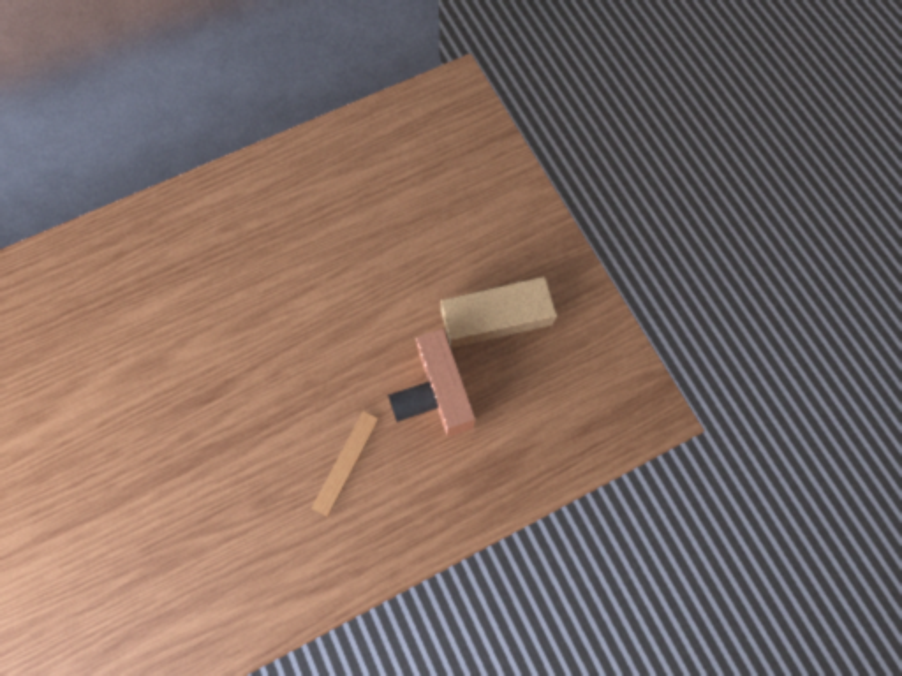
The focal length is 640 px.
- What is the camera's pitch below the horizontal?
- about 73°
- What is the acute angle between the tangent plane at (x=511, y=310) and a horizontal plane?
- about 0°
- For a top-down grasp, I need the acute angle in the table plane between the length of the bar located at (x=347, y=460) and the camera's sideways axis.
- about 64°
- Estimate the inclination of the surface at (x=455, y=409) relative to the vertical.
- about 90°
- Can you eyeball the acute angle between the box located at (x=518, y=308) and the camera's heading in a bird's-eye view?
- about 76°
